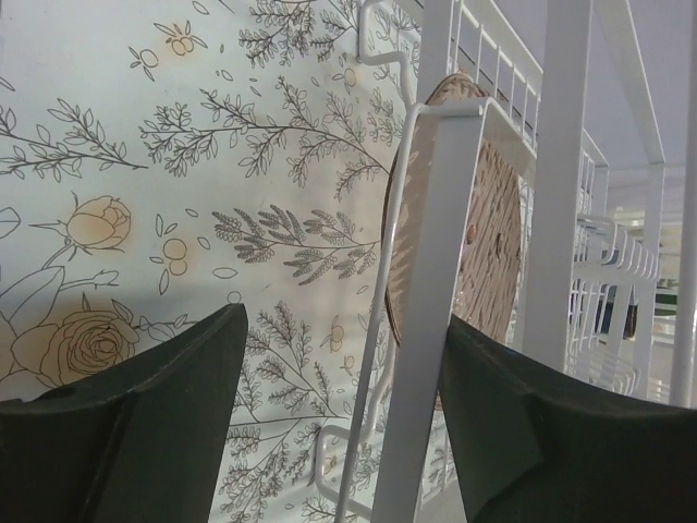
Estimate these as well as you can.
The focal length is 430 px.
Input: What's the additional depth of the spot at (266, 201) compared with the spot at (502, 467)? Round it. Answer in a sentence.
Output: The distance from the camera to the spot at (266, 201) exceeds that to the spot at (502, 467) by 4 in.
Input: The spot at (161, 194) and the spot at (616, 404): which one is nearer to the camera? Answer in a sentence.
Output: In the depth comparison of the spot at (161, 194) and the spot at (616, 404), the closer one is the spot at (616, 404).
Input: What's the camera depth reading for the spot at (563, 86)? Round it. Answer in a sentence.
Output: Relative to the camera, the spot at (563, 86) sits at a depth of 6 in.
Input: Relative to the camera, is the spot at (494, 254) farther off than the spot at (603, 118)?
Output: no
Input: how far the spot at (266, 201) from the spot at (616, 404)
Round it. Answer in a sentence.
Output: The distance of the spot at (266, 201) from the spot at (616, 404) is about 6 in.
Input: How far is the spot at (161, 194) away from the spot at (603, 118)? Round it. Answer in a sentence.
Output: The distance of the spot at (161, 194) from the spot at (603, 118) is about 16 in.
